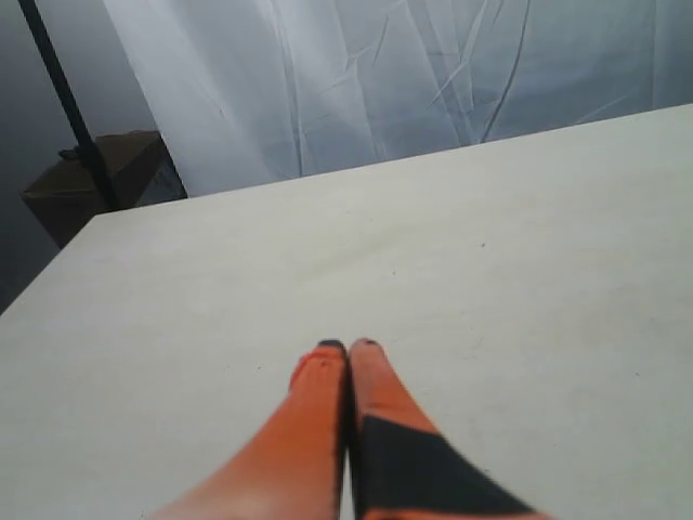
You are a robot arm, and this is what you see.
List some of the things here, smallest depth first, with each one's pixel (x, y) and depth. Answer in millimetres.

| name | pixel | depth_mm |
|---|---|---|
| white plastic sheet | [240, 93] | 778 |
| black metal pole | [91, 157] | 832 |
| brown cardboard box | [63, 198] | 932 |

